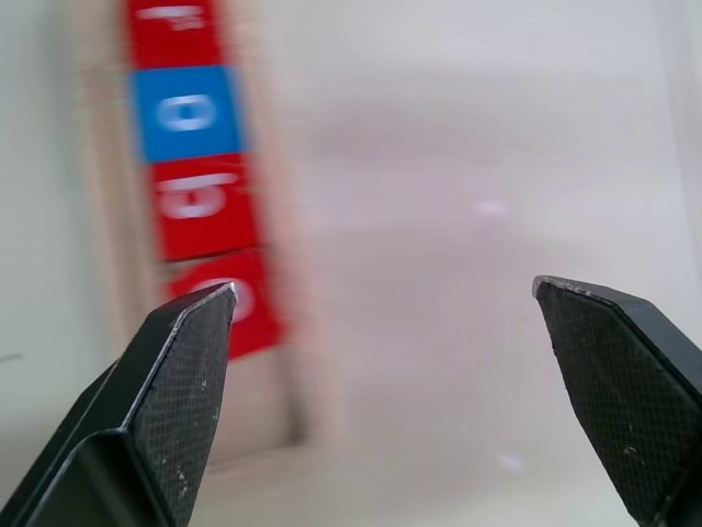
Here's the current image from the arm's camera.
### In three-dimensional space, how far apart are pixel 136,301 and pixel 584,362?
around 4.7 inches

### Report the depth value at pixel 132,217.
around 5.2 inches

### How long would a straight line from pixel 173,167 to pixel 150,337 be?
around 3.3 inches

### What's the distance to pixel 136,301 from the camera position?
around 5.1 inches

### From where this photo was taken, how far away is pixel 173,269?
around 5.2 inches

